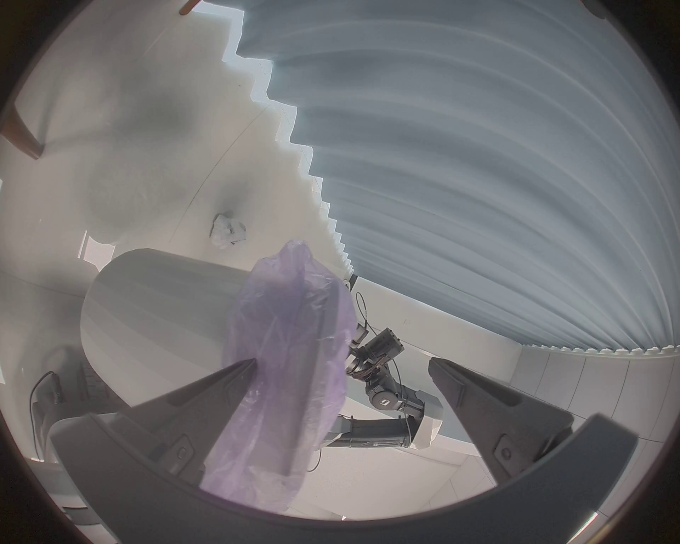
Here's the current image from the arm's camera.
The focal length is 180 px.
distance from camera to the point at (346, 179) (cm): 71.4
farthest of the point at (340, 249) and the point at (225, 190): point at (340, 249)
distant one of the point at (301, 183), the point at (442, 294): point at (442, 294)
